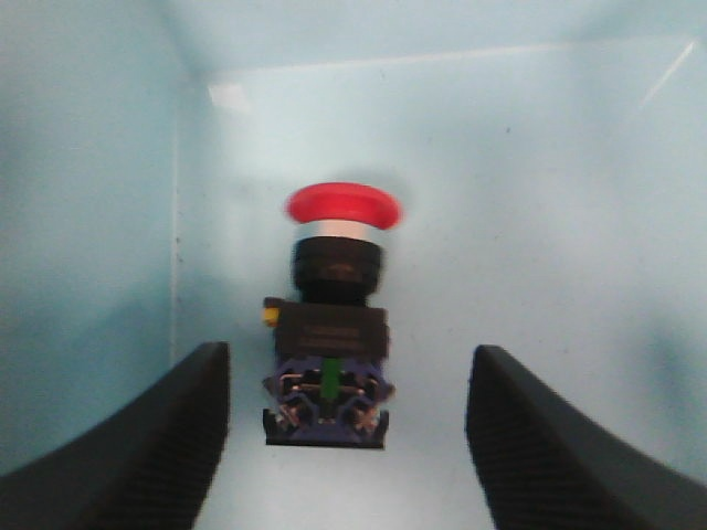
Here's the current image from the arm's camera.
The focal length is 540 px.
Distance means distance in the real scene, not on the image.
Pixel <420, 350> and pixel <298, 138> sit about 3.9 inches from each other.
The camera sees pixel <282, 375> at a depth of 6.2 inches.
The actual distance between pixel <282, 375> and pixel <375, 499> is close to 2.4 inches.
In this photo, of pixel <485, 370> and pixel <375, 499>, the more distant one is pixel <375, 499>.
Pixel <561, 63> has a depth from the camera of 9.2 inches.
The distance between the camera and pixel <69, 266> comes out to 5.4 inches.
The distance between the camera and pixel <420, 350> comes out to 7.9 inches.
